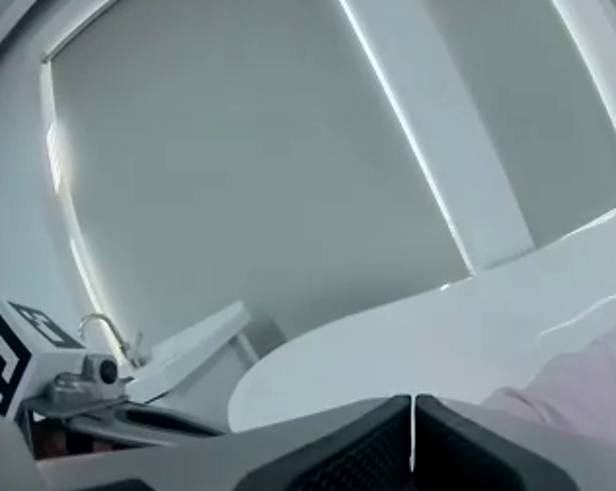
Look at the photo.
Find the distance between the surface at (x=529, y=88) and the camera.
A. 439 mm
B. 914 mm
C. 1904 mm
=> B.
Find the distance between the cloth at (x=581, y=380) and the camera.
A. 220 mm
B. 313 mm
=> A.
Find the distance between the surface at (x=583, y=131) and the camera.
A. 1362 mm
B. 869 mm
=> B.
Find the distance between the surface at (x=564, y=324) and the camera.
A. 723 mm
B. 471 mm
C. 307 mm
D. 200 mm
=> A.
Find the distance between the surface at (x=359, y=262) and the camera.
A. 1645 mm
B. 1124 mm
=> B.
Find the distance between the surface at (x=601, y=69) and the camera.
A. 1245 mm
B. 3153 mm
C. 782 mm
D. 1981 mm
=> C.
